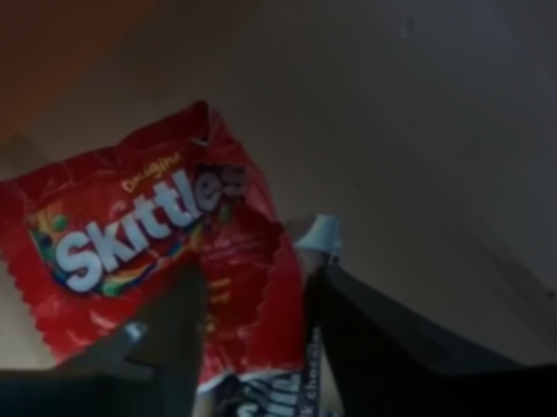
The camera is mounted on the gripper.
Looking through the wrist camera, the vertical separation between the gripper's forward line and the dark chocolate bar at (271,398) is 0.9 inches down.
